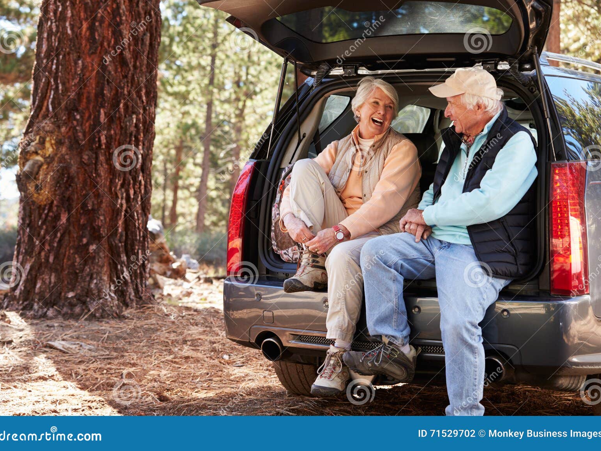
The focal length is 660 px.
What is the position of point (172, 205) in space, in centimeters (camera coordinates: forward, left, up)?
(2361, 457, 72)

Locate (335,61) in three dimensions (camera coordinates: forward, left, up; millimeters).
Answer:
(3587, -193, 894)

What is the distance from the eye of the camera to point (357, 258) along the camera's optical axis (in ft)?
9.97

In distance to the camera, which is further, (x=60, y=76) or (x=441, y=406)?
(x=60, y=76)

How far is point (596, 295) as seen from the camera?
2.65 metres

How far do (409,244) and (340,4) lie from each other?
4.03 feet

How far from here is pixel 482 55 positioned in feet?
10.6

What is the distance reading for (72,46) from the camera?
5.60 metres

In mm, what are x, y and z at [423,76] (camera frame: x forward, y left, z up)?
(3496, -651, 789)

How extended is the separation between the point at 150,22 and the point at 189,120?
12641mm

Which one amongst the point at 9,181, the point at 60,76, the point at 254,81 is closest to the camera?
the point at 60,76

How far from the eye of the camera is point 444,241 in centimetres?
303

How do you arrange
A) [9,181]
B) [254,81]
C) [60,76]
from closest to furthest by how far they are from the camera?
1. [60,76]
2. [254,81]
3. [9,181]

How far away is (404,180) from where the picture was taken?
11.0 feet

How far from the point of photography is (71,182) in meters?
5.51

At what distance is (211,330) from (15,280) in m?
1.72

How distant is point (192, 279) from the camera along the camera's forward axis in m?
9.07

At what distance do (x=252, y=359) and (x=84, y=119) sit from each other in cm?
249

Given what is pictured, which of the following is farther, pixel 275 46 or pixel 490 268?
pixel 275 46

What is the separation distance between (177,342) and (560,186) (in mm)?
3416

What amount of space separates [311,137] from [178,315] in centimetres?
288

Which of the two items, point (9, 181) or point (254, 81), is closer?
point (254, 81)

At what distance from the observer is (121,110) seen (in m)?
5.70
